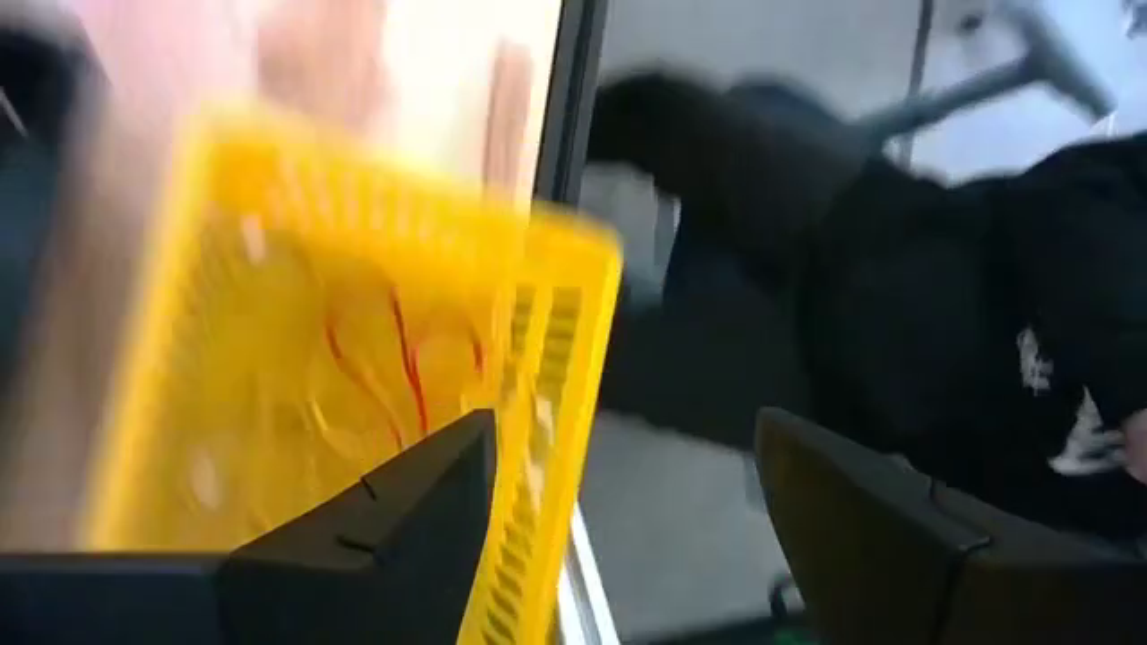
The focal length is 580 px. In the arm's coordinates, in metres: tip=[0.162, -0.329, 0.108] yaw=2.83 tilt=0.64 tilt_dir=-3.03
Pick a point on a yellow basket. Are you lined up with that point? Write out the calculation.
Yellow basket: at (368, 305)
Going straight down, the gripper lands at: (431, 357)
Gap right in the image ≈ -0.021 m
Gap up in the image ≈ 0.019 m
Image right, in the arm's axes = (cos(yaw), sin(yaw)) = (cos(2.83), sin(2.83)) = (-0.952, 0.307)
Image up, in the arm's axes = (-sin(yaw), cos(yaw)) = (-0.307, -0.952)
Move = gap right × image right + gap up × image up = -0.021 × (-0.952, 0.307) + 0.019 × (-0.307, -0.952) = (0.014, -0.025) m
New position = tip + move = (0.162, -0.329) + (0.014, -0.025) = (0.176, -0.354) m
Distance to move = √(0.014² + (-0.025)²) = 0.029 m
Lined up (within 0.02 m)? 0.029 ≥ 0.02, so no
